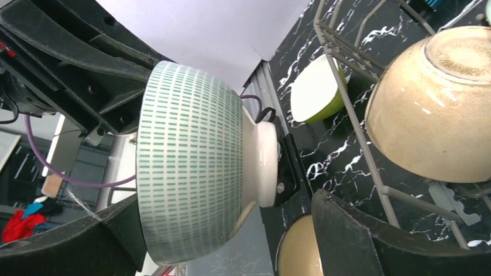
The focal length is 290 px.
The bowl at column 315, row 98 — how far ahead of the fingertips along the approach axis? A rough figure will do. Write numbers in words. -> Twenty-seven centimetres
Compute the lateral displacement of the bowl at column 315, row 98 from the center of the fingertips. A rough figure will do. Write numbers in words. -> Twelve centimetres to the right
